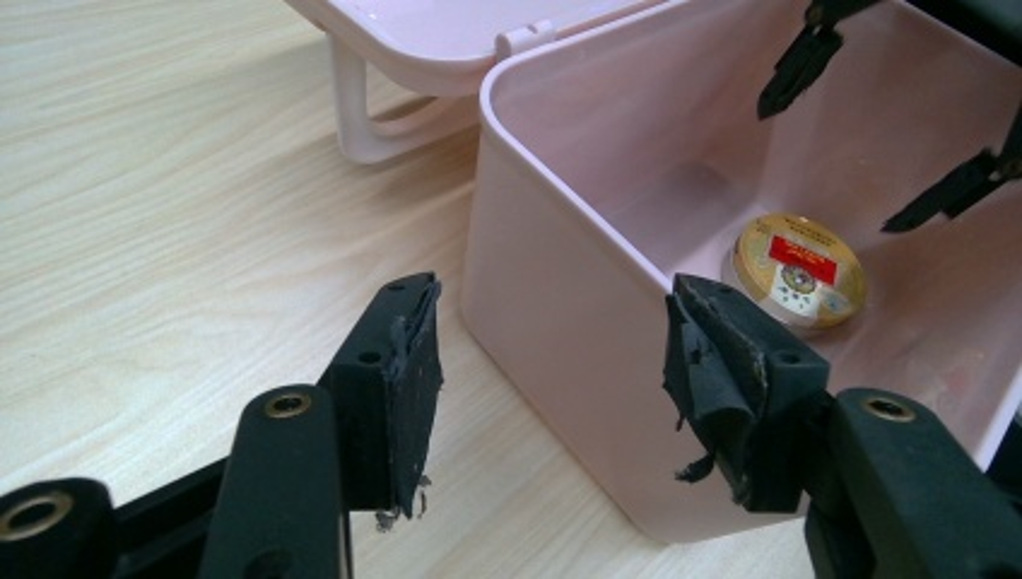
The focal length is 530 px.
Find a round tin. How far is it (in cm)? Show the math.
Position in the image: (796, 271)
Endpoints: (744, 229), (853, 313)
Apparent size = sqrt((853 - 744)**2 + (313 - 229)**2) = 138 px
Physical size ~ 6.8 cm
Distance = focal length * physical size / apparent size = 530 * 6.8 / 138 = 26.1 cm
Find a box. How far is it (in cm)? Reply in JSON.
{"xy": [632, 162], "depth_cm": 28.6}
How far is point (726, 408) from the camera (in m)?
0.078
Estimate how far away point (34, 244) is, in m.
0.240
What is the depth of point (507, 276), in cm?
18.9
